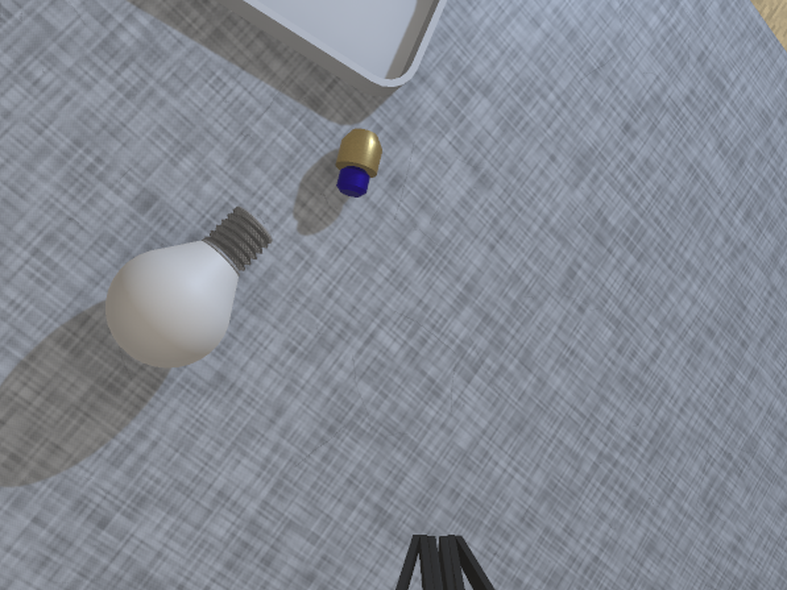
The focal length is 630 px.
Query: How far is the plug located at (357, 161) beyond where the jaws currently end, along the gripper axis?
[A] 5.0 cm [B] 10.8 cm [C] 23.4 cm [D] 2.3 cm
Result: [C] 23.4 cm
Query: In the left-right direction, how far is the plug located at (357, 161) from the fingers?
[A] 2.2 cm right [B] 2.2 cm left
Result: [B] 2.2 cm left
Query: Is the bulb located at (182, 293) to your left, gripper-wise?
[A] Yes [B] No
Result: [A] Yes
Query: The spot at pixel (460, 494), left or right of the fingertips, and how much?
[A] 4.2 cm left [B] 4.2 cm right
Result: [B] 4.2 cm right
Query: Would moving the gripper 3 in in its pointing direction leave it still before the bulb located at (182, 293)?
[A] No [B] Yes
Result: [B] Yes
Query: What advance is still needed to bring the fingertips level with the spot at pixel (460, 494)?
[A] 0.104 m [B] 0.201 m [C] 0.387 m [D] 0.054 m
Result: [B] 0.201 m
